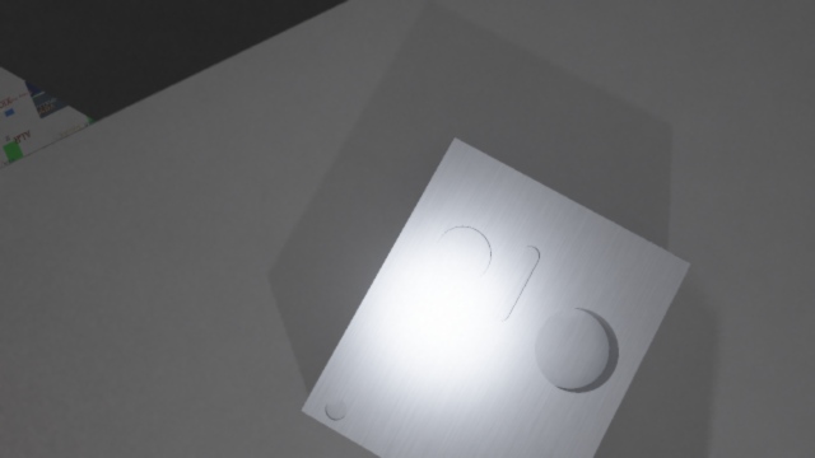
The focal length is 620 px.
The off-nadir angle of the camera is 7°.
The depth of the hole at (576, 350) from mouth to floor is 2.0 cm.
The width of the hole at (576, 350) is 5.2 cm.
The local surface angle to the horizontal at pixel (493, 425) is 0°.
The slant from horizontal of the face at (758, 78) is 0°.
